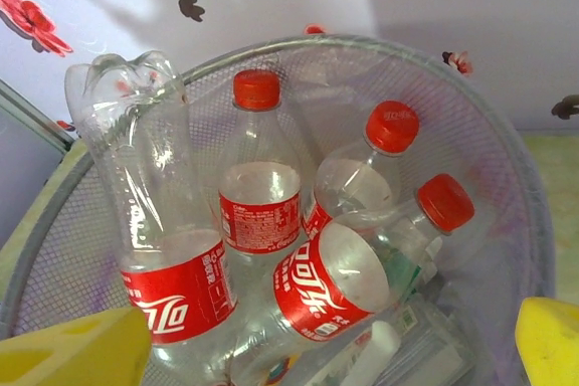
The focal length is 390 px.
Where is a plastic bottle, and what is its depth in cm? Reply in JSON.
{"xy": [356, 268], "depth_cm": 22.3}
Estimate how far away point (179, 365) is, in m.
0.225
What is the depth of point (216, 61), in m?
0.261
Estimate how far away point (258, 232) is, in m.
0.281
